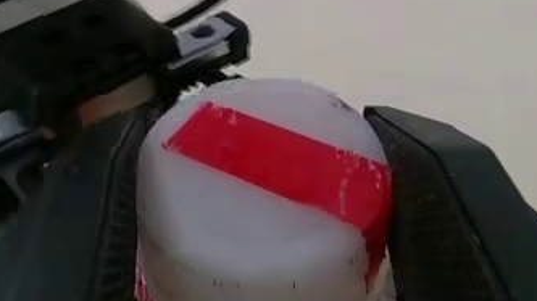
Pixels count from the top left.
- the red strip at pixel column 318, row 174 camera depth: 84 mm
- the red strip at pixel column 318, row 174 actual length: 29 mm
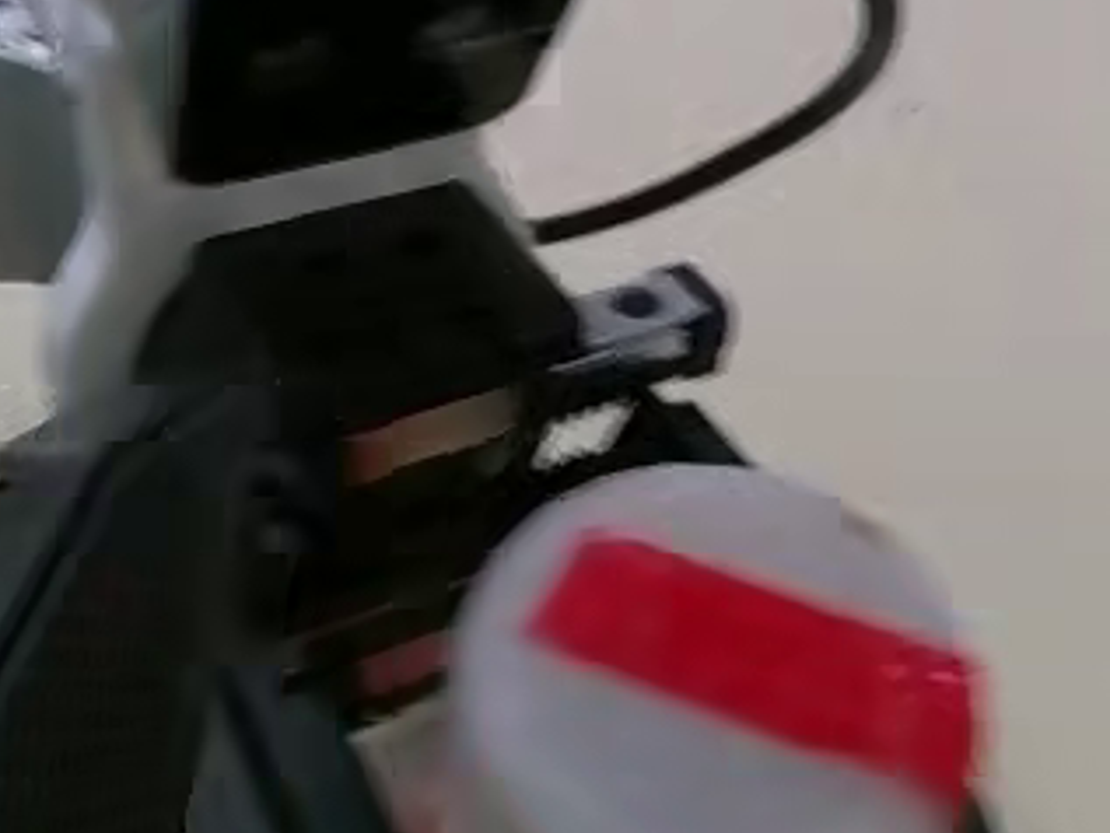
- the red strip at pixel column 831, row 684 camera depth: 99 mm
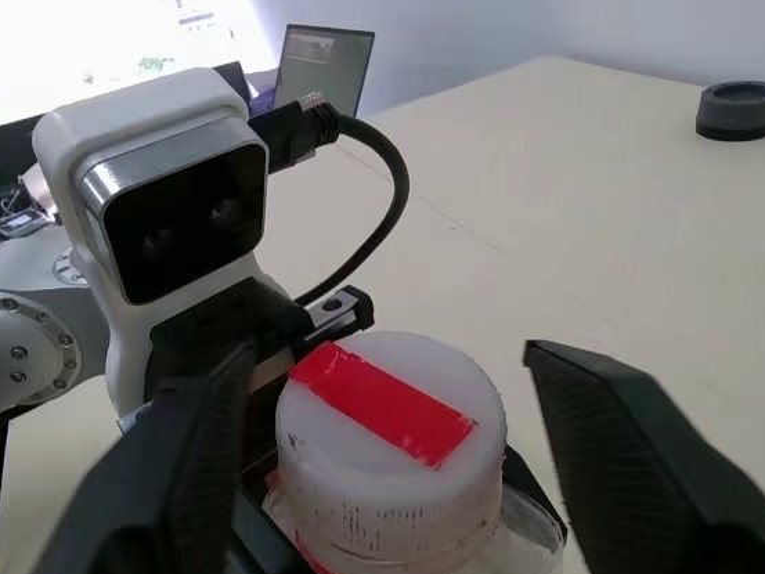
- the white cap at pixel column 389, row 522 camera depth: 83 mm
